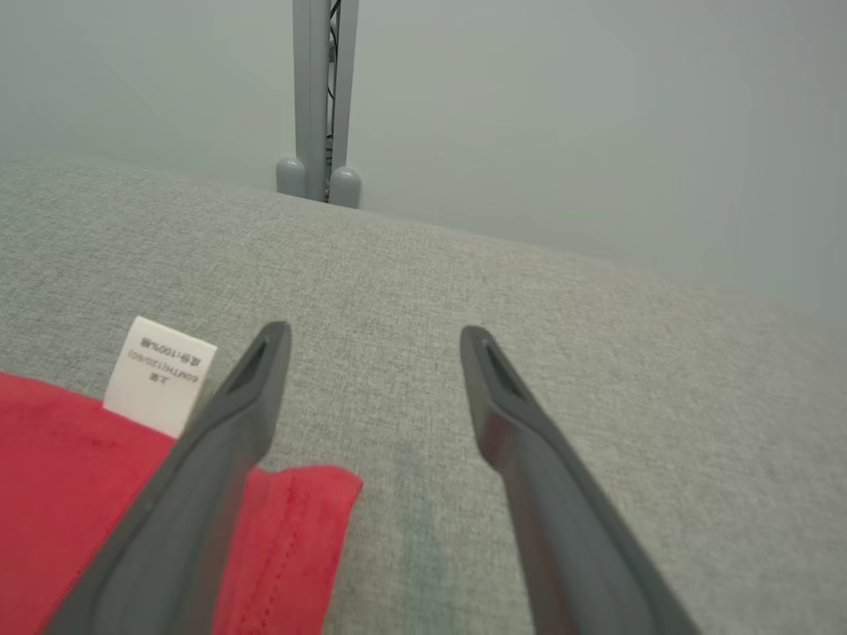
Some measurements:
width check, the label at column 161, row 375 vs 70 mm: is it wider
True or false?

false

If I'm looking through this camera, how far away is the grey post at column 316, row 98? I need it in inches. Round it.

20 in, roughly.

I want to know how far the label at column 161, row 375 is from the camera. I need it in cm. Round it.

The camera is 13 cm from the label at column 161, row 375.

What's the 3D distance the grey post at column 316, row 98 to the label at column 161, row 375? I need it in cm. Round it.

It's about 46 cm.

